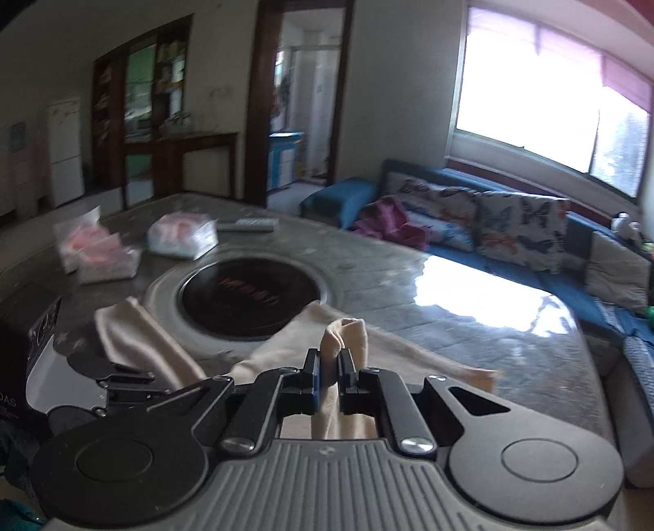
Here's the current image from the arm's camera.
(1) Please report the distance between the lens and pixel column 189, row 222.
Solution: 51.8 centimeters
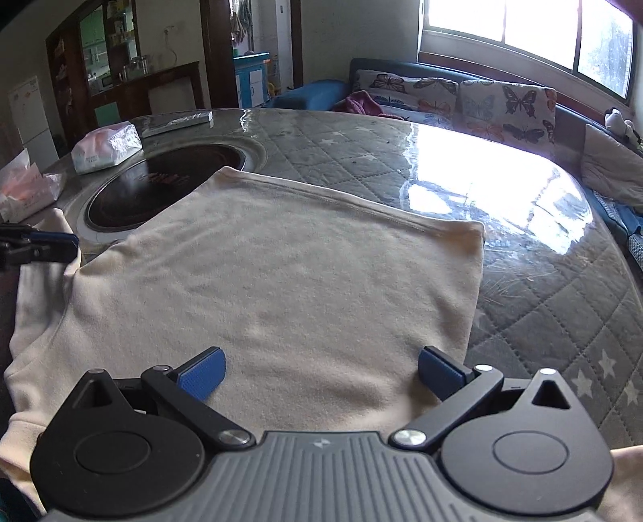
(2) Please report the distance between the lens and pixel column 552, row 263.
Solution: 20.7 centimeters
